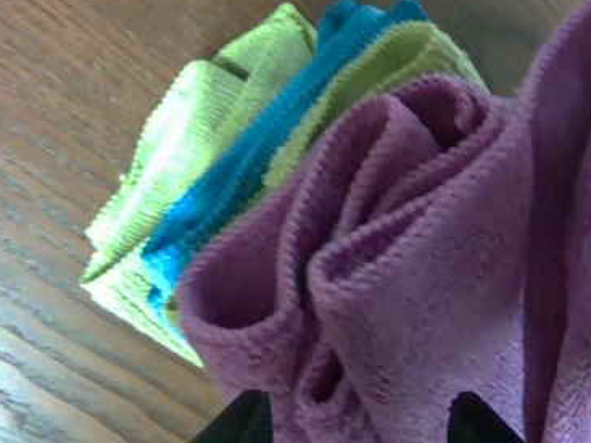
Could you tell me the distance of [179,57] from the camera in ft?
0.707

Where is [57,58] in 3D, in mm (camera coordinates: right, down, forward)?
(-86, -59, 202)

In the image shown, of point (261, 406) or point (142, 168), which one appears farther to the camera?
point (142, 168)

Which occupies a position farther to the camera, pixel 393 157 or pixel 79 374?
pixel 79 374

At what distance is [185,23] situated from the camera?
0.706 ft

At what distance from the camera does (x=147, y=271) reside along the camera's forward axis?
0.525 ft

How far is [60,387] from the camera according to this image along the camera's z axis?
8.21 inches

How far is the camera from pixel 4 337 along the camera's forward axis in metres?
0.202

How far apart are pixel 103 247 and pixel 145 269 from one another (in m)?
0.039

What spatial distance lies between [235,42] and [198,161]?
0.051 m

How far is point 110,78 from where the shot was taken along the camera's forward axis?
0.208m

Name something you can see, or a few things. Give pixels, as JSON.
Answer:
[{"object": "cloth", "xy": [512, 263]}]

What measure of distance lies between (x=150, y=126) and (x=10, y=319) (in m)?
0.088

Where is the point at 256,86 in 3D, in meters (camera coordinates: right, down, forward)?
(-0.013, -0.046, 0.183)

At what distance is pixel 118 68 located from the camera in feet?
0.686

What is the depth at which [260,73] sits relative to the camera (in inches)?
7.25
